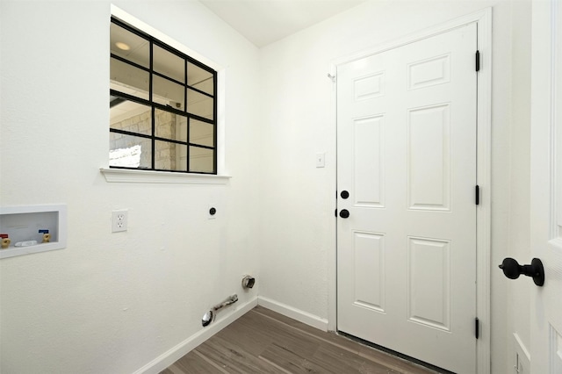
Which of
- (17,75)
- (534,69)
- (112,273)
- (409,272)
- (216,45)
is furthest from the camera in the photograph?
(216,45)

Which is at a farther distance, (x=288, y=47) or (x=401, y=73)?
(x=288, y=47)

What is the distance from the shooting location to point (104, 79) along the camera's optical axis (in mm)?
1213

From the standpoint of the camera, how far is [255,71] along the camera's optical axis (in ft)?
7.38

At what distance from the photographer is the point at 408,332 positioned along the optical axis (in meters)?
1.51

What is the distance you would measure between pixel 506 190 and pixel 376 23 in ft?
4.63

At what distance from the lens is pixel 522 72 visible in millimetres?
1146

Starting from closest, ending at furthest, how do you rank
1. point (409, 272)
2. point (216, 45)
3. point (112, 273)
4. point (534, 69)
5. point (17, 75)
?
point (534, 69), point (17, 75), point (112, 273), point (409, 272), point (216, 45)

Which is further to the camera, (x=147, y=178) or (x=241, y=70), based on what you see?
(x=241, y=70)

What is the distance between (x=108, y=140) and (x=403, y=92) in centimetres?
187

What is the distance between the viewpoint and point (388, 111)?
5.18ft

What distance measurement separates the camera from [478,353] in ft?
4.30

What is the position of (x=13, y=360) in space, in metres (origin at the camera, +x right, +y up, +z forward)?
(-1.16, -0.75, 0.96)

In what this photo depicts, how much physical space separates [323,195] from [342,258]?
53 centimetres

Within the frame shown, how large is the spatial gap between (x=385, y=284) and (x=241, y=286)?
4.06ft

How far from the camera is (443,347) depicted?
4.60 feet

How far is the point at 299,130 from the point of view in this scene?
2.00 meters

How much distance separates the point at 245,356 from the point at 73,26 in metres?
2.18

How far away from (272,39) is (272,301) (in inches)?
99.5

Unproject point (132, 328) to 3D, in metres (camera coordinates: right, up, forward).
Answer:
(-0.89, -0.85, 1.32)

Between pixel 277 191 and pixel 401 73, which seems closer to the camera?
pixel 401 73

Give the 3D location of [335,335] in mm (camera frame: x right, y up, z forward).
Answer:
(437, -1186, 1765)

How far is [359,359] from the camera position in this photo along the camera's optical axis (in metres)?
1.51
